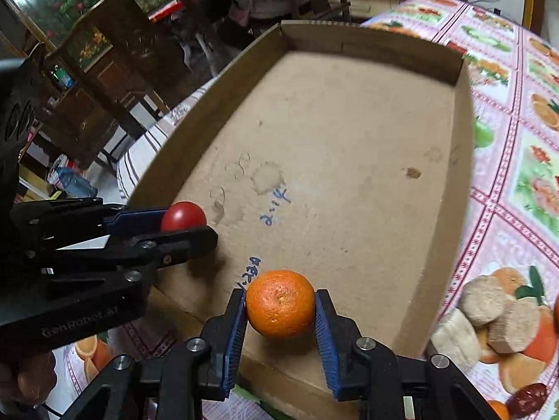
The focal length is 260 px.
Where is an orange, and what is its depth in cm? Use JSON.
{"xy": [279, 303], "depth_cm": 10.8}
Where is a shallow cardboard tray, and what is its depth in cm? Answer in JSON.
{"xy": [350, 124], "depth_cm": 18.5}
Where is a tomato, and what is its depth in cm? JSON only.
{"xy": [183, 215], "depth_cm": 14.6}
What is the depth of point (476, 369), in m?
0.101
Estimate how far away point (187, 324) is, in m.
0.141
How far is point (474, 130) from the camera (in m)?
0.120
